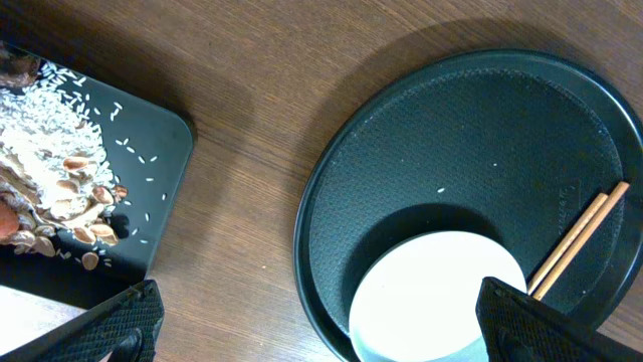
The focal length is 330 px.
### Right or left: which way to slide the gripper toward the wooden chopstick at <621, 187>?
right

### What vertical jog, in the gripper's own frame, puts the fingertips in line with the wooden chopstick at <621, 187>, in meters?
0.08 metres down

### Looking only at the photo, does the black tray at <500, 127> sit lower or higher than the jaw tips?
higher

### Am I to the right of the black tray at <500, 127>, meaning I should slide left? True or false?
false

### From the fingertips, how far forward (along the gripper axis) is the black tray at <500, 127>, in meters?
0.23 metres

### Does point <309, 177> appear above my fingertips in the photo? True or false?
true

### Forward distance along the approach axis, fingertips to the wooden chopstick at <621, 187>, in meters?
0.22 metres

